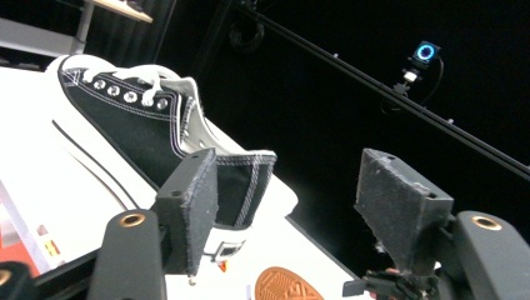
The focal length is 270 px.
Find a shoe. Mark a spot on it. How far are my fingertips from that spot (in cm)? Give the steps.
Where the fingertips would meet: at (289, 165), depth ≈ 11.2 cm
Shoe: at (131, 123), depth ≈ 19.6 cm
Forward = object depth − fingertip depth = 19.6 − 11.2 = 8.4 cm
Right of the fingertips ≈ -10.7 cm
Down from the fingertips ≈ -2.6 cm
Total distance = √(forward² + right² + down²) = √(8.4² + (-10.7)² + (-2.6)²) = 13.8 cm
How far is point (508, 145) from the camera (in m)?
1.021
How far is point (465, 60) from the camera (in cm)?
105.9
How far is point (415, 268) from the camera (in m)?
0.077
